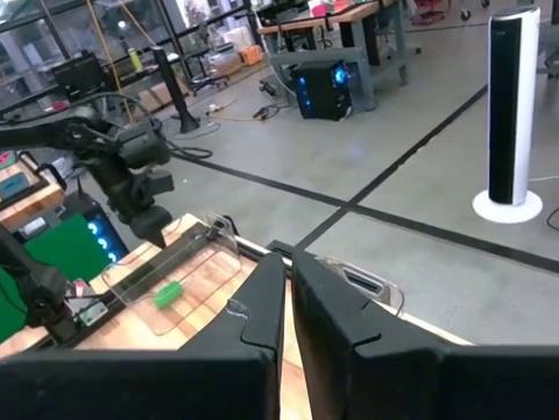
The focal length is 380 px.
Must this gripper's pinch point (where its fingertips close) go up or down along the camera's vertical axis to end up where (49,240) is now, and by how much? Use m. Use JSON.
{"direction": "down", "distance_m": 0.111}

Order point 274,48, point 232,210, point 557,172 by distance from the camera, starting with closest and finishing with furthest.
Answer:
point 557,172 < point 232,210 < point 274,48

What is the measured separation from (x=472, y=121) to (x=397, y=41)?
46.93 inches

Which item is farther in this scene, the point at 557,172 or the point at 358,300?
the point at 557,172

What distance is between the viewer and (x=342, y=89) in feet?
10.794

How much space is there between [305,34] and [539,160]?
2.226 metres

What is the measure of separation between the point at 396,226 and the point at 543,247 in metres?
0.645

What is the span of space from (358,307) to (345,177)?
260.2 cm

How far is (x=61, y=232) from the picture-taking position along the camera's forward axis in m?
1.542

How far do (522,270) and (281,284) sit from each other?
187.2 centimetres

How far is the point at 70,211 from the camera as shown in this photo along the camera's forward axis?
1799 millimetres

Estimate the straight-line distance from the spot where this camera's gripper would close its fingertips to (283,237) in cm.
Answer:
215.3

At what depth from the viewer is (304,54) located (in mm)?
3380

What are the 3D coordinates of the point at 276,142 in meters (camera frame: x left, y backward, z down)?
(0.031, -3.424, -0.607)

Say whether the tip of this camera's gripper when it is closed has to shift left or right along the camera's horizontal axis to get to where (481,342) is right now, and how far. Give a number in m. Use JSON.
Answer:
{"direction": "right", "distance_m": 0.733}

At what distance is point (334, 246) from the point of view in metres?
2.087

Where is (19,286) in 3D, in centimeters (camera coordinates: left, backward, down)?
(47.1, -65.4, 13.8)

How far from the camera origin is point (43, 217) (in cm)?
160.5

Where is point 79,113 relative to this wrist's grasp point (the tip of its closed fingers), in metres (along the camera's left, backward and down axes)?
(0.297, -0.424, -0.158)

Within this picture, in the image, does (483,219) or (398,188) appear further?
(398,188)

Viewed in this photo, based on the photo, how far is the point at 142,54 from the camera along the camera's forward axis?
401.8cm

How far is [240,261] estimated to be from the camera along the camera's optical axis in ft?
2.677

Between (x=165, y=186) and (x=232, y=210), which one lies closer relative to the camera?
(x=165, y=186)

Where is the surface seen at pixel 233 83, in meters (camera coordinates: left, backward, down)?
(0.648, -5.239, -1.768)

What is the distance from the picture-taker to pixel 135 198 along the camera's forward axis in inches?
24.06

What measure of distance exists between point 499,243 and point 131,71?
3751mm

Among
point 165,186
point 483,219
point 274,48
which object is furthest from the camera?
point 274,48
